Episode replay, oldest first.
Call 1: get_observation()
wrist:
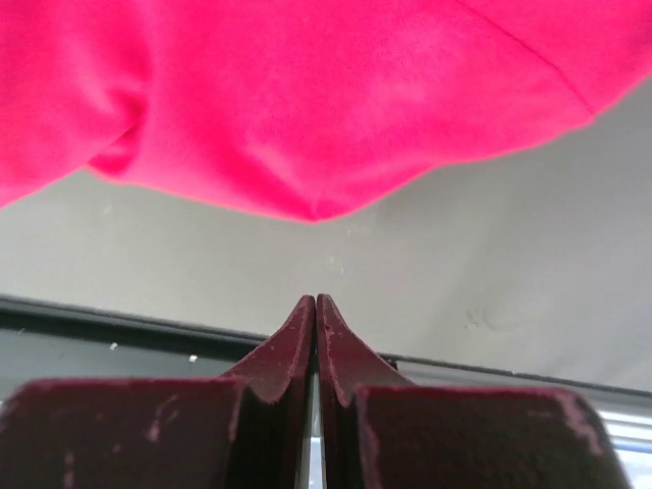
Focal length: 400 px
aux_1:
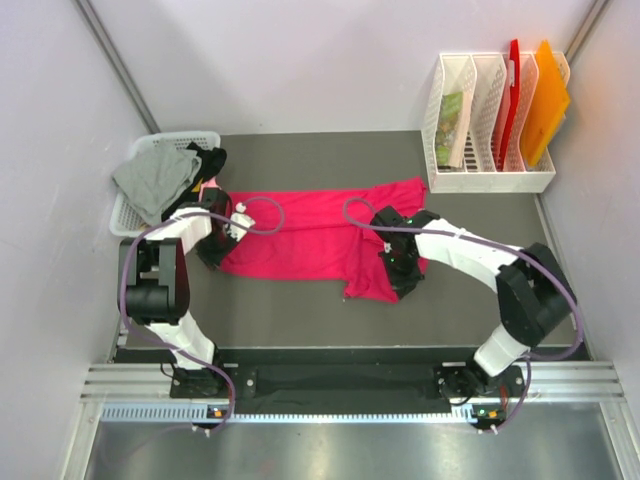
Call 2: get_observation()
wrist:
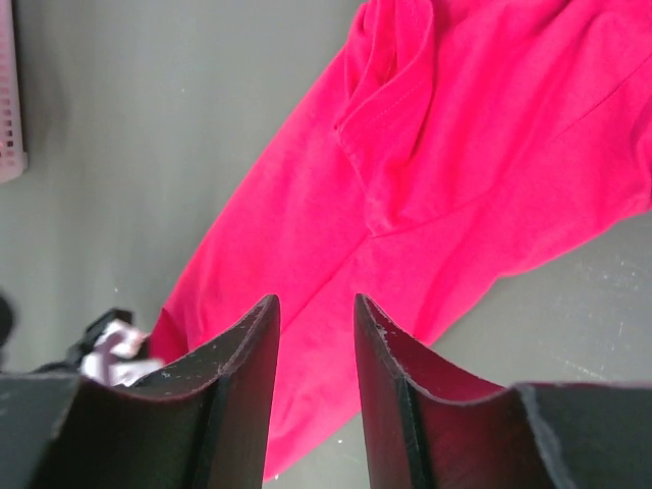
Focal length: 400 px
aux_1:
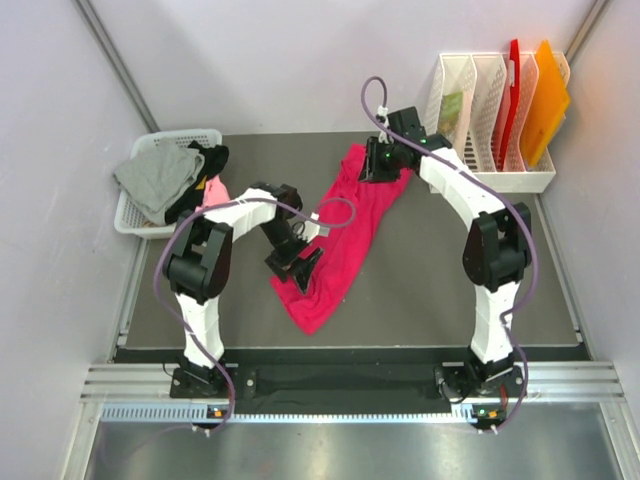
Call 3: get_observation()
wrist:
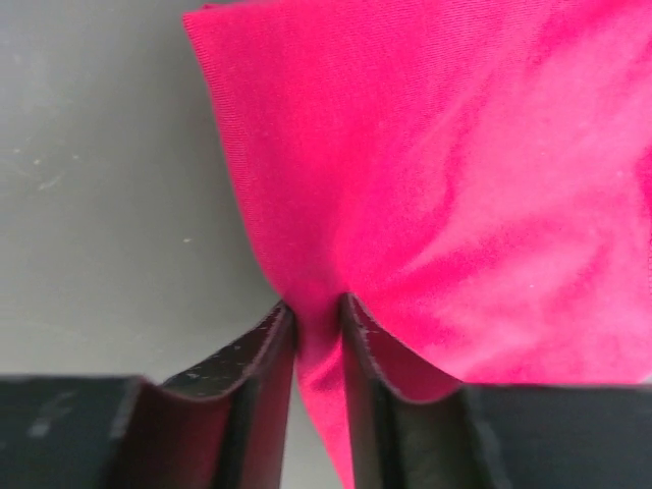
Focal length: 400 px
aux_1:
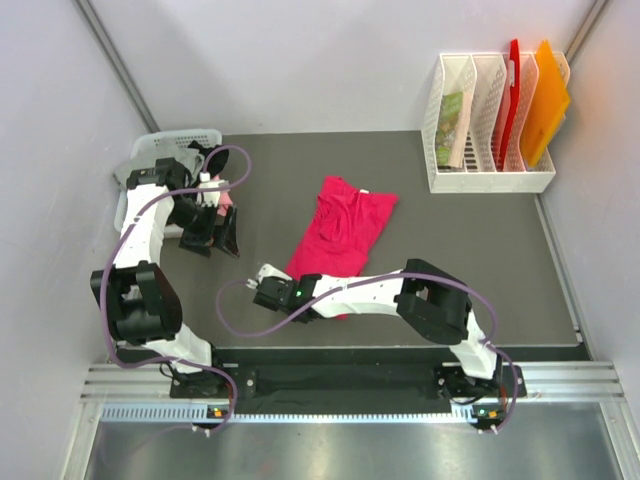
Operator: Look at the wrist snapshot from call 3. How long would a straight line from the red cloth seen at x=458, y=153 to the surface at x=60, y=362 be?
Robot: Looks like 151 mm.
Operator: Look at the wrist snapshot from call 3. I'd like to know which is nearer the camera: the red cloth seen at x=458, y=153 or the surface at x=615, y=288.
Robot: It's the red cloth seen at x=458, y=153.
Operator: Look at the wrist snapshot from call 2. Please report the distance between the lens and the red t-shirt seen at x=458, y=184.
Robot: 239 mm.
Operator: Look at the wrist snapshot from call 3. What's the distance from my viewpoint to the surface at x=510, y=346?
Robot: 172 mm or so.
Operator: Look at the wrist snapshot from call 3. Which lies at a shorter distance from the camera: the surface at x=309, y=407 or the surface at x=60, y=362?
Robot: It's the surface at x=60, y=362.
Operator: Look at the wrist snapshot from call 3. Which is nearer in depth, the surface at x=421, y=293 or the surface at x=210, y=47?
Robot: The surface at x=210, y=47 is in front.
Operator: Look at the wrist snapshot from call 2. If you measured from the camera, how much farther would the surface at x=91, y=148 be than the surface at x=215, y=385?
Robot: About 321 mm further away.
